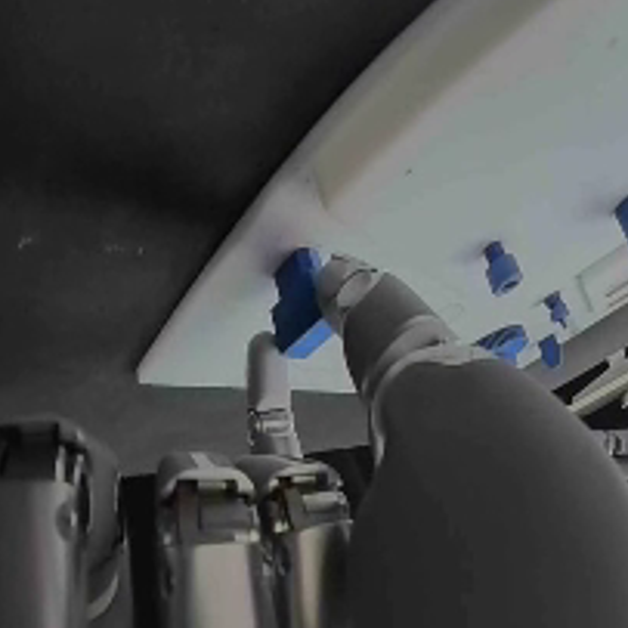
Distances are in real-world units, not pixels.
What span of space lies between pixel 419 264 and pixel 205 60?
91 mm

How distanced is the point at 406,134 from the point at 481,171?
1.27 inches

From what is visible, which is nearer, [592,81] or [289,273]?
[592,81]

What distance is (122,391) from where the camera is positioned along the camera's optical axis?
0.189 m

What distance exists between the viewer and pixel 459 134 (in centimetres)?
10.0

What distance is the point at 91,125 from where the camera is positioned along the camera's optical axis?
0.300 feet

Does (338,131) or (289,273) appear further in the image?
(289,273)

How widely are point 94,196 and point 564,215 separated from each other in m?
0.164

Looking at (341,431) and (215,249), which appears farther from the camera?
(341,431)

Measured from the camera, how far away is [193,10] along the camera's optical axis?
81mm

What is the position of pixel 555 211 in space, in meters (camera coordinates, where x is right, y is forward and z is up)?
(0.092, 0.144, 0.035)

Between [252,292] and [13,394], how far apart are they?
11.1 centimetres

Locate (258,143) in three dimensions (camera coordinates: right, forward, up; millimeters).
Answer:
(-16, 115, 38)

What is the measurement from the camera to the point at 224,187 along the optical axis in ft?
0.403

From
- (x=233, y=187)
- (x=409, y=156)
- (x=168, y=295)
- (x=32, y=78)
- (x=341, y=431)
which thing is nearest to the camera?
(x=32, y=78)

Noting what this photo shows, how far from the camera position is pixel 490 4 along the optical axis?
3.19 inches

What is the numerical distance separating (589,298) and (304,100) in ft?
0.869

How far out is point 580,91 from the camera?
0.095 meters

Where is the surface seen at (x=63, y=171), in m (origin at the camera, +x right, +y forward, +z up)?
(-0.064, 0.097, 0.031)

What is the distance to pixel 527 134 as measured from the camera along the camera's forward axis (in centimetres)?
10.5

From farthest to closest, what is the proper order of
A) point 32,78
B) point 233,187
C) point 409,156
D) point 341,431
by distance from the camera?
point 341,431
point 233,187
point 409,156
point 32,78

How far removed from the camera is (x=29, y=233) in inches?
4.16

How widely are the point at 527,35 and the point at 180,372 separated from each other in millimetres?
166
